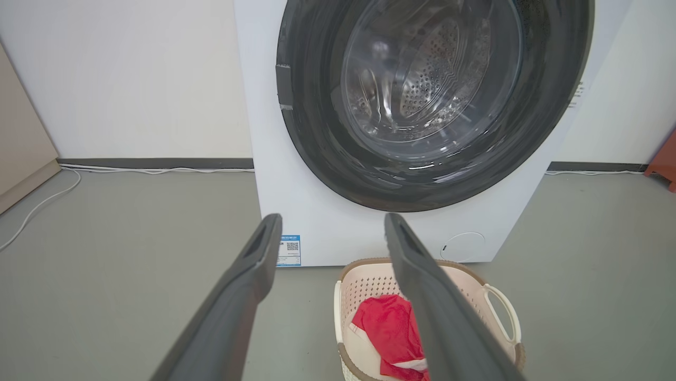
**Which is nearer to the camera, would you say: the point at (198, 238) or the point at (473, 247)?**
The point at (473, 247)

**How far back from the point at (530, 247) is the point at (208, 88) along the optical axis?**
Around 6.3 in

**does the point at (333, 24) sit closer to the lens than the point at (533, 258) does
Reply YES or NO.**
YES

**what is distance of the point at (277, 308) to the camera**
Around 23.1 in

